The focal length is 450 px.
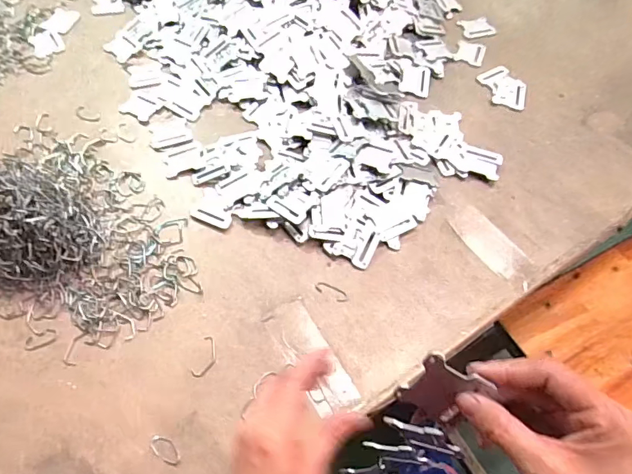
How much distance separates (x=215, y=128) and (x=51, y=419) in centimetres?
38.8

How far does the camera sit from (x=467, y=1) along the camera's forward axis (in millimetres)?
758

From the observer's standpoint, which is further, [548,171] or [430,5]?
[430,5]

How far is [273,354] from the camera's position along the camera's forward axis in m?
0.450

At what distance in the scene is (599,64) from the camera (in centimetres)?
66.7

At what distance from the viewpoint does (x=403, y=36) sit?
685 mm

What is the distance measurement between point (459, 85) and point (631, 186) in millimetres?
252

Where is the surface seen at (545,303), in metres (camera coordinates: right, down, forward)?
(0.331, 0.097, 0.669)

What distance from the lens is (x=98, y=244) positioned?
499 mm

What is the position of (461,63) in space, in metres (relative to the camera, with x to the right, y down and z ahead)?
(0.215, -0.258, 0.679)

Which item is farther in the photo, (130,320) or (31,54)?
(31,54)

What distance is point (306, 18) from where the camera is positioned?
653 millimetres

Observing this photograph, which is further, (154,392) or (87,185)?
(87,185)

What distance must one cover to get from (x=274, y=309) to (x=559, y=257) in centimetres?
32.6

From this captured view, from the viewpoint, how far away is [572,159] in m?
0.590

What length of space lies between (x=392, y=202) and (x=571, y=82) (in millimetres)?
341

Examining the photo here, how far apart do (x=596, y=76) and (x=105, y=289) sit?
2.334 feet

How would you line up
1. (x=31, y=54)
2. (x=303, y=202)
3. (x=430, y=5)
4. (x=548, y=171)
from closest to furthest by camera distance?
1. (x=303, y=202)
2. (x=548, y=171)
3. (x=31, y=54)
4. (x=430, y=5)

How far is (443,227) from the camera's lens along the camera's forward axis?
0.538 m

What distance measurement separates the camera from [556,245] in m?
0.531

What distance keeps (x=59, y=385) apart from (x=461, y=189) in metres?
0.496

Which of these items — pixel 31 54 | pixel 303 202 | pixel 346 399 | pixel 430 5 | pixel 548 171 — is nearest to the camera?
pixel 346 399

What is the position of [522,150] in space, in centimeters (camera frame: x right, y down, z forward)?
(26.7, -11.2, 59.9)
